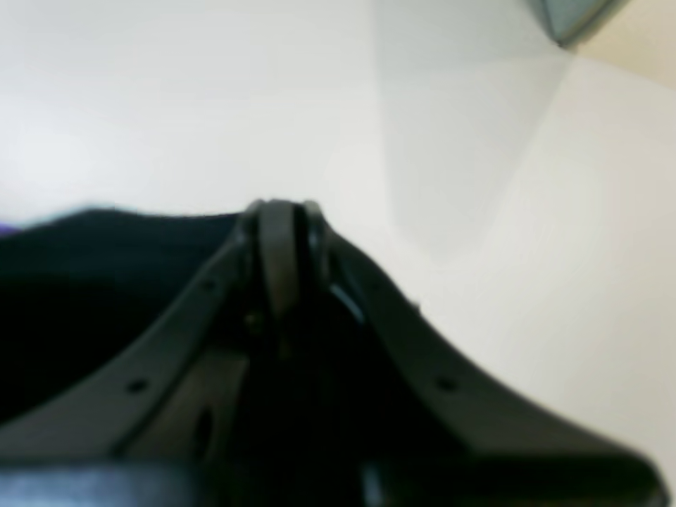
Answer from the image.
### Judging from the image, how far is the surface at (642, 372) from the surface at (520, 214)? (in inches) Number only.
5.4

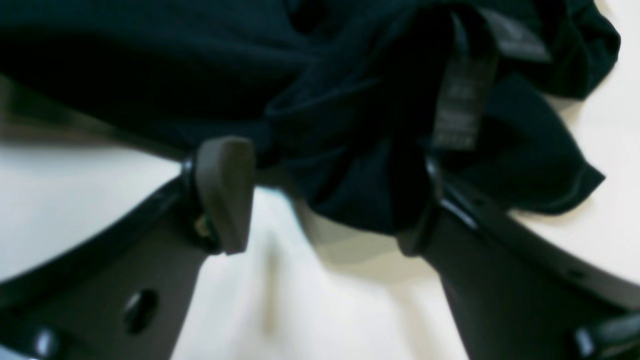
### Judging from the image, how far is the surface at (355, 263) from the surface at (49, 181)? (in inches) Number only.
6.6

